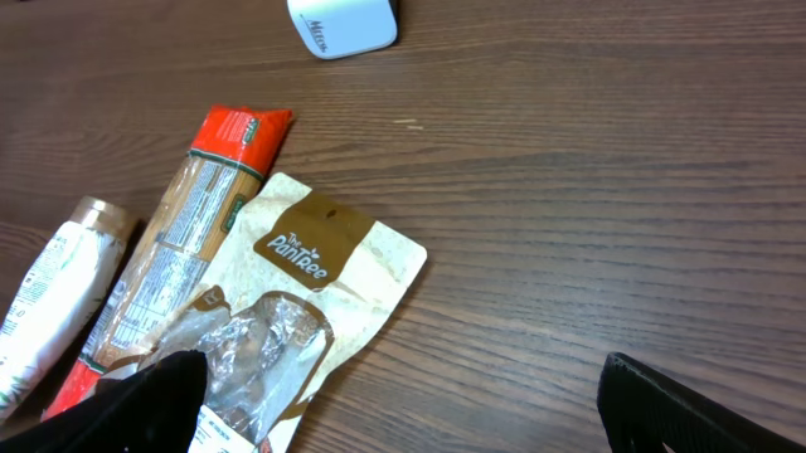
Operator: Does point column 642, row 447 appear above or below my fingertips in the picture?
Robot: below
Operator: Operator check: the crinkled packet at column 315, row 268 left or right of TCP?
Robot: left
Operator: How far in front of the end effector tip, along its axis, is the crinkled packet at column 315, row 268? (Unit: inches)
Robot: roughly 6.6 in
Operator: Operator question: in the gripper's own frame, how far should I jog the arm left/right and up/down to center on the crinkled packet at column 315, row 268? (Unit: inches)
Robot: left: 2.3 in and down: 2.8 in
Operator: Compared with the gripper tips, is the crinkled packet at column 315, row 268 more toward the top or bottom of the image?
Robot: top
